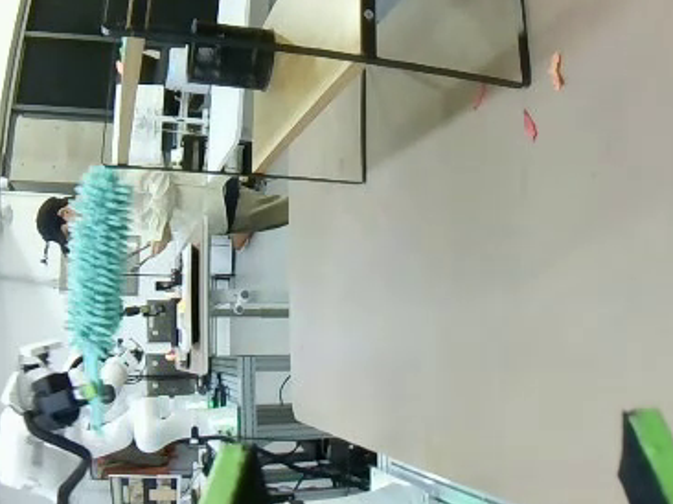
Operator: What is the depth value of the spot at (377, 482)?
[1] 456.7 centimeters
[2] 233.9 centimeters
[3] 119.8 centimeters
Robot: [3] 119.8 centimeters
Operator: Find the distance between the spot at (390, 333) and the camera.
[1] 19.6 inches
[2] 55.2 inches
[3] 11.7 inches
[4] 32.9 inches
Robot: [4] 32.9 inches
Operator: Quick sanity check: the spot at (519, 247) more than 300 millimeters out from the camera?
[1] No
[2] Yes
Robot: [2] Yes
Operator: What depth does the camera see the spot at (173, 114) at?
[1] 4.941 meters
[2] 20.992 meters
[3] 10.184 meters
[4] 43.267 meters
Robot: [1] 4.941 meters
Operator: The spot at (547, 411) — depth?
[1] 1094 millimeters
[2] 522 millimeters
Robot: [2] 522 millimeters
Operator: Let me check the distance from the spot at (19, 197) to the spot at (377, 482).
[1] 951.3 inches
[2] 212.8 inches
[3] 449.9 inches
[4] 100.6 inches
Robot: [2] 212.8 inches
